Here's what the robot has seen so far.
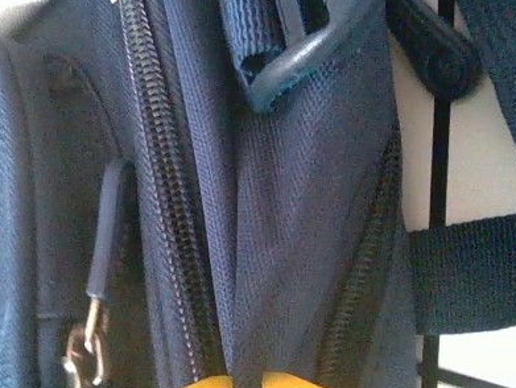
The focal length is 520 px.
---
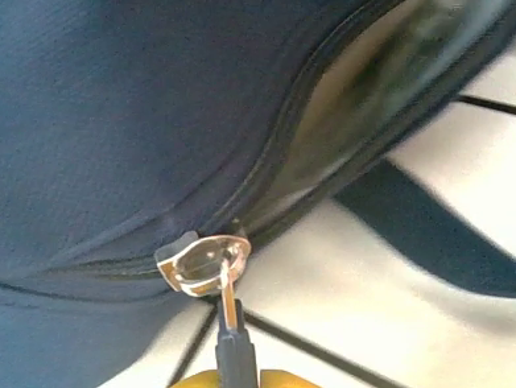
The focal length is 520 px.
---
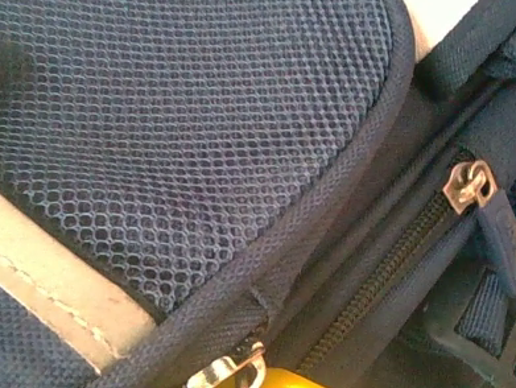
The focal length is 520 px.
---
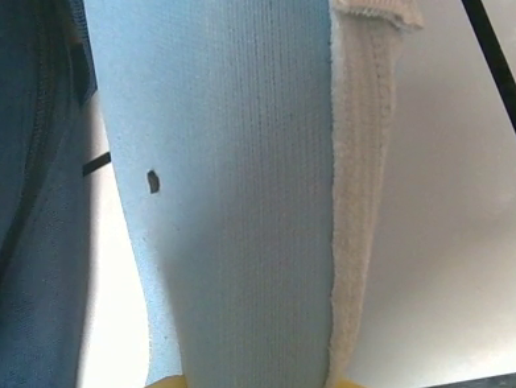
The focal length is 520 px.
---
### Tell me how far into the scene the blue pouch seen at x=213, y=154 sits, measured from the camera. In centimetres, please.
6.2

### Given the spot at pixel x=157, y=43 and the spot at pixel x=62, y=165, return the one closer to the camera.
spot at pixel x=157, y=43

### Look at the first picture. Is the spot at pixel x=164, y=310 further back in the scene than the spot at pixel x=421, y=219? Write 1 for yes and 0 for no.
0

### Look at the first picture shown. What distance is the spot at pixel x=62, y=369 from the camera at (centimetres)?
11.0

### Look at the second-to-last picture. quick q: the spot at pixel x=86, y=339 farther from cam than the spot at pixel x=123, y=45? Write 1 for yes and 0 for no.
0

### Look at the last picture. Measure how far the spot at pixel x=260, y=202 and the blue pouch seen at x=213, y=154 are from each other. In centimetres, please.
0.8

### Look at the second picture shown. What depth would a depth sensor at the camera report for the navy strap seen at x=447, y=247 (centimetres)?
15.5

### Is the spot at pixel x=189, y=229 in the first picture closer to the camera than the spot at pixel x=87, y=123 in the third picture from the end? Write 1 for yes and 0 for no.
0

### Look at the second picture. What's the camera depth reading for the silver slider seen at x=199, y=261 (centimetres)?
8.6

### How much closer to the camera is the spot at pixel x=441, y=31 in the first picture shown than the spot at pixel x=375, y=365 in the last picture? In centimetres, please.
2.5

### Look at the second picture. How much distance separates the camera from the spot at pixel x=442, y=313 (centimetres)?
14.8

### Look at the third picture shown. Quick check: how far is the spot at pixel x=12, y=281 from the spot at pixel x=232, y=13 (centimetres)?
6.2

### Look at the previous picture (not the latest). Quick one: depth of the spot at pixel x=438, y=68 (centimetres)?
11.3

